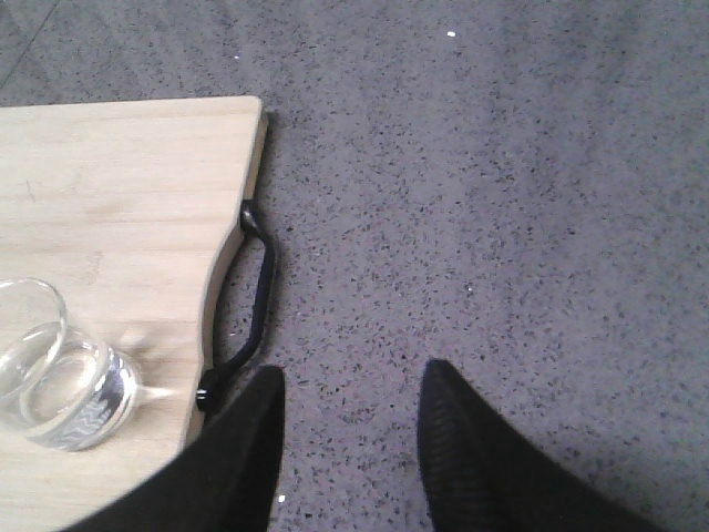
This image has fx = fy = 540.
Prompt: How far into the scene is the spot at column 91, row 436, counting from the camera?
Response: I'd estimate 22.0 centimetres.

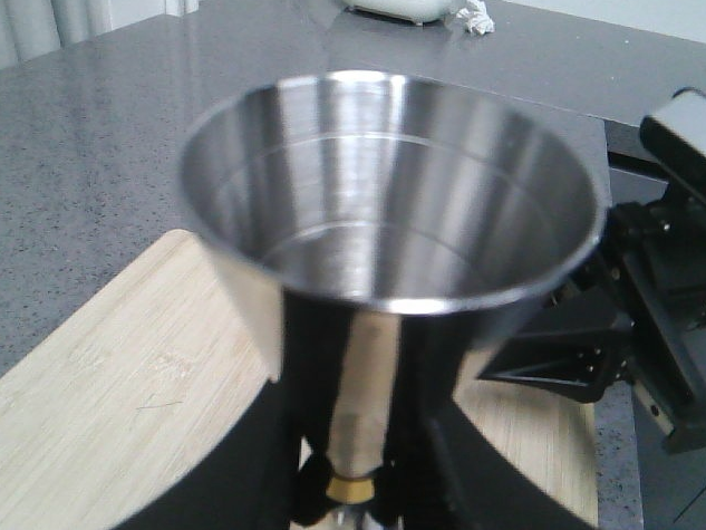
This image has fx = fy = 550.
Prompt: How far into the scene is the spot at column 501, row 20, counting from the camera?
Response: I'd estimate 104.3 centimetres.

